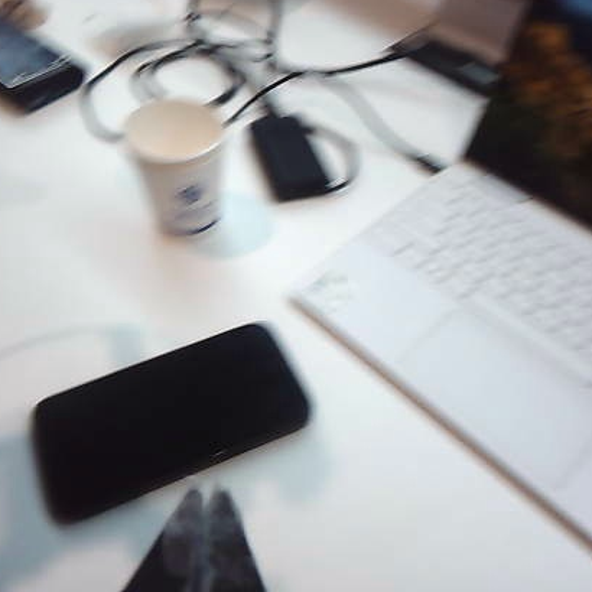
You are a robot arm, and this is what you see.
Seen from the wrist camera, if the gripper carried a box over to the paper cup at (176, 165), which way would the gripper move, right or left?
left
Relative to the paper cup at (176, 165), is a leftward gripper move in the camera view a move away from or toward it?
toward
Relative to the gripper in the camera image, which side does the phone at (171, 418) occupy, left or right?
left
